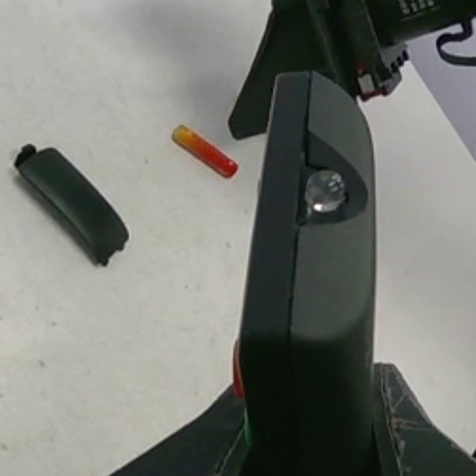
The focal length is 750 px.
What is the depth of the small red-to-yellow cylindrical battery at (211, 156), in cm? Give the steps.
Physical span ≈ 4.3 cm
Opposite edges: (174, 130), (234, 173)
Span in the image = sqrt((234 - 174)^2 + (173 - 130)^2) = 74 px
Depth = focal length * physical span / span in the image = 750 * 4.3 / 74 = 43.6 cm
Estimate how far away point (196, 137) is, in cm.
43.9
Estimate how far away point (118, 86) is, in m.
0.420
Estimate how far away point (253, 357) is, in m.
0.074
